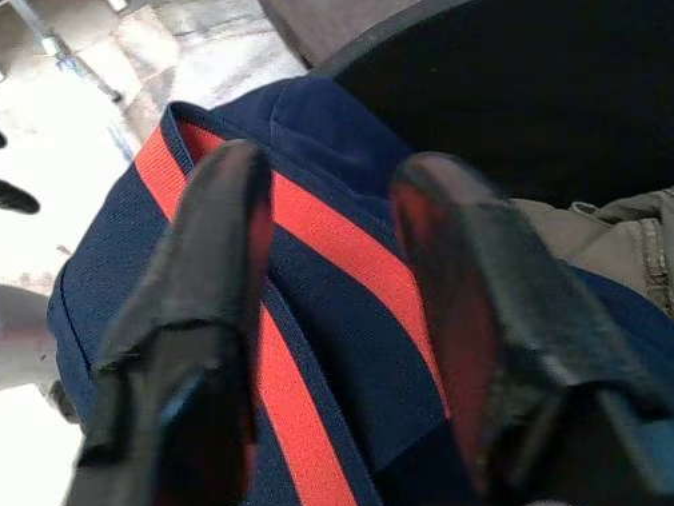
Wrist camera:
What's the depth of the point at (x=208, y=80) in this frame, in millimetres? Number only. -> 1073
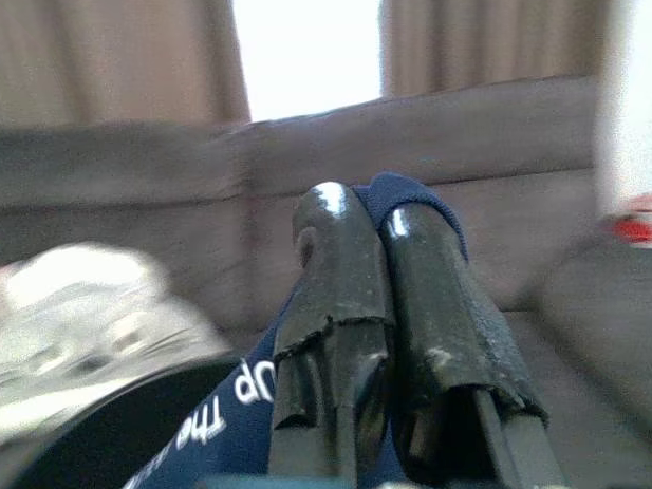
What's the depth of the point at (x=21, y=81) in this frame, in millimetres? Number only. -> 993
